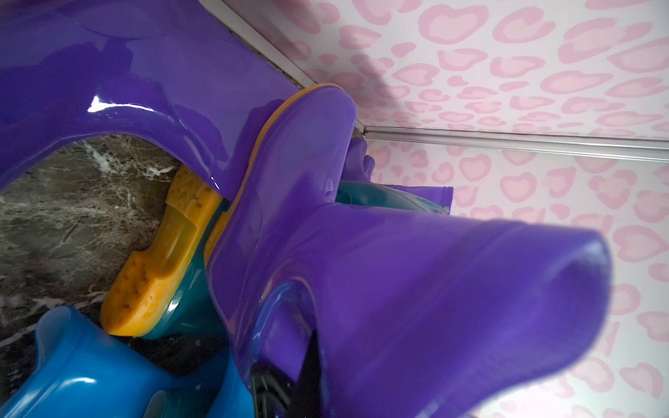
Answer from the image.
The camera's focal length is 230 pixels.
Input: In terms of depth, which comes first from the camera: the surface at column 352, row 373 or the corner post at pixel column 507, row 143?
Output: surface at column 352, row 373
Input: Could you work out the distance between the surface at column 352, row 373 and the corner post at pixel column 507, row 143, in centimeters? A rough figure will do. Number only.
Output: 70
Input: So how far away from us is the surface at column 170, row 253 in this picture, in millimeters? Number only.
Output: 235
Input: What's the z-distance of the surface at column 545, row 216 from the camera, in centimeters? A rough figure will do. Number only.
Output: 56
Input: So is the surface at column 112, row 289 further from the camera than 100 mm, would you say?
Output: yes
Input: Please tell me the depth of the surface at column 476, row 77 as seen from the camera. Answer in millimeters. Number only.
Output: 369
